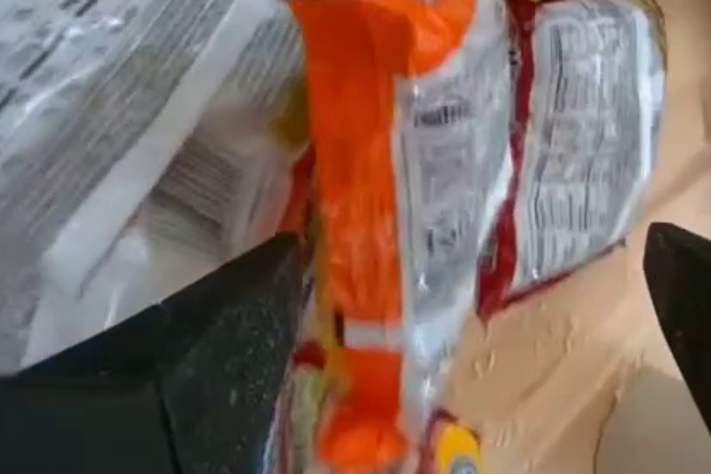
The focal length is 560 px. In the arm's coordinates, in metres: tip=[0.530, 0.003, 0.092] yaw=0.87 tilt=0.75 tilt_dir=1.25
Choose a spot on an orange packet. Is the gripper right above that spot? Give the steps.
Orange packet: pixel (376, 202)
Spot straight below the gripper: (387, 241)
Error right in the picture ~ -0.001 m
Error up in the picture ~ 0.009 m
Picture right, in the arm's axes = (cos(yaw), sin(yaw)) = (cos(0.87), sin(0.87)) = (0.645, 0.764)
Picture up, in the arm's axes = (-sin(yaw), cos(yaw)) = (-0.764, 0.645)
Move = error right * picture right + error up * picture up = -0.001 * (0.645, 0.764) + 0.009 * (-0.764, 0.645) = (-0.008, 0.005) m
Target = tip + move = (0.530, 0.003) + (-0.008, 0.005) = (0.522, 0.008) m
Length of the move = sqrt((-0.008)**2 + 0.005**2) = 0.009 m
Lined up (within 0.02 m)? 0.009 < 0.02, so yes
